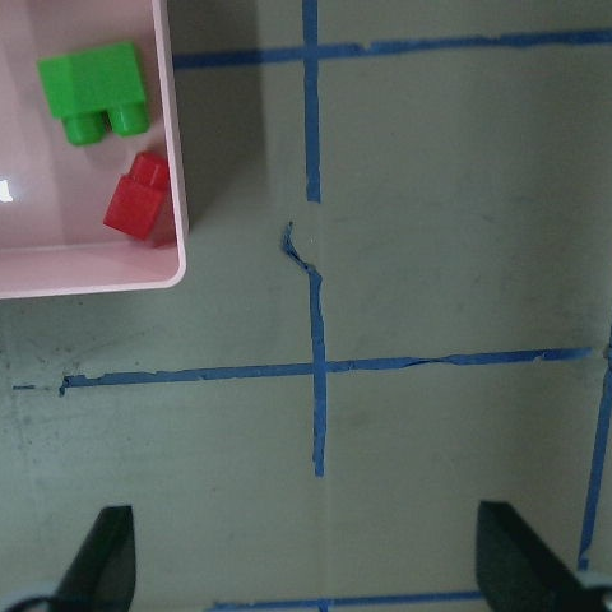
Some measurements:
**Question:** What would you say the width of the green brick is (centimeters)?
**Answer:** 6.4 cm

